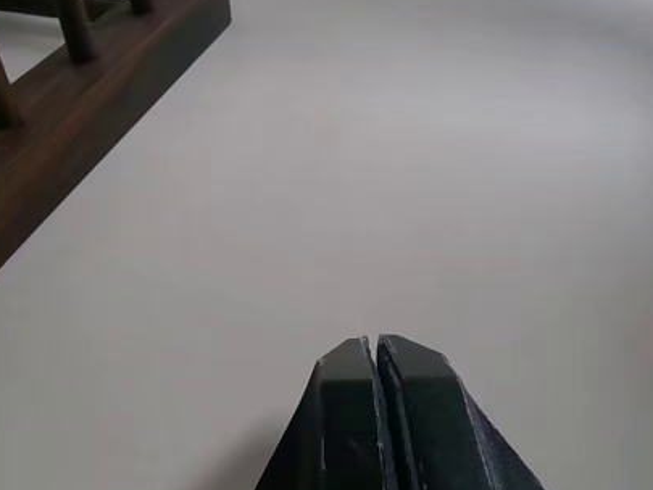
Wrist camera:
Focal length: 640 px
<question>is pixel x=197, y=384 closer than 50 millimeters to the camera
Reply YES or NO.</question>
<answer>NO</answer>
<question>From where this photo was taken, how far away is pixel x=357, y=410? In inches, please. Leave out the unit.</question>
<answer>2.8</answer>
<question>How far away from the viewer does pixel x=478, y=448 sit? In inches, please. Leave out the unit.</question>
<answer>2.6</answer>
